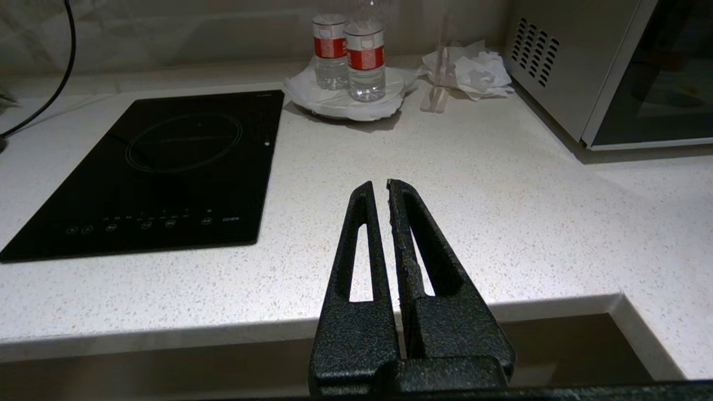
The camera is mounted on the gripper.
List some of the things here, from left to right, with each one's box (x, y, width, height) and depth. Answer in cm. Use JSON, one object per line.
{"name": "black induction cooktop", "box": [0, 91, 284, 171], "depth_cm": 53.6}
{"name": "crumpled white tissue", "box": [283, 58, 134, 63], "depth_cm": 64.9}
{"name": "clear plastic water bottle", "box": [312, 14, 36, 76], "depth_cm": 65.9}
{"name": "white plate", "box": [315, 67, 89, 49], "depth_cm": 63.3}
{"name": "clear plastic water bottle", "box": [345, 20, 40, 82], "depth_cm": 55.9}
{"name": "crumpled white tissue", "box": [417, 41, 97, 60], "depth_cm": 68.7}
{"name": "microwave oven", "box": [503, 0, 210, 150], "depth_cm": 45.4}

